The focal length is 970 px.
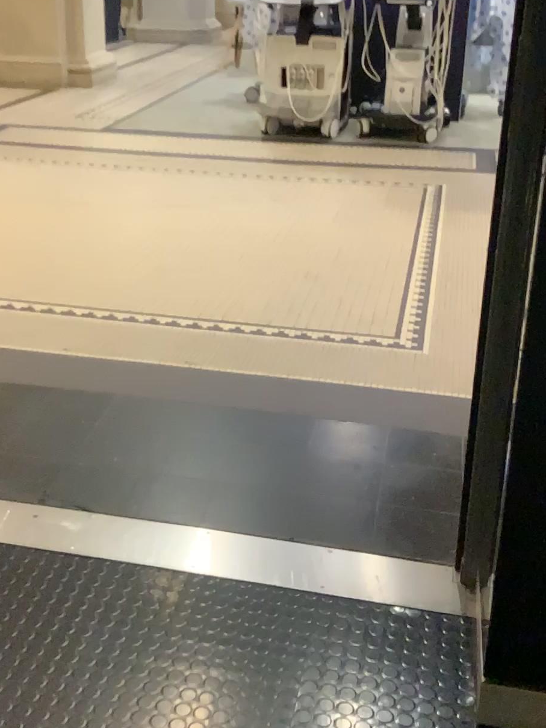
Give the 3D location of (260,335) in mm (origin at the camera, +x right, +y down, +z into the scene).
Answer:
(-45, -98, 3345)

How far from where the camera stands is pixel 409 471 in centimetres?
256

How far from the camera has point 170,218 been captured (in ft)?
15.3

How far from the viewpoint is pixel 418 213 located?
15.7ft

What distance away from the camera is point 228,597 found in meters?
2.06

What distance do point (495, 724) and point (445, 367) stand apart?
150 centimetres

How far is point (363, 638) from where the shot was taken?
6.49ft

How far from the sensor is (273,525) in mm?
2308

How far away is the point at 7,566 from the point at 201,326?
144 cm

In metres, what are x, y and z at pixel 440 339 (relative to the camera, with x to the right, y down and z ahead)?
(0.57, -0.08, 3.33)

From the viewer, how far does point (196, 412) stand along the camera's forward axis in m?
2.84

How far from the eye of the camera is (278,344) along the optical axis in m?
3.28

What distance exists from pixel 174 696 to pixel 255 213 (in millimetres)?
3250

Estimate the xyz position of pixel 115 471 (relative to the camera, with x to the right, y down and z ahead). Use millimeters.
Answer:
(-407, 276, 2509)

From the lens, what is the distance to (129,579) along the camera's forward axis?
210 centimetres
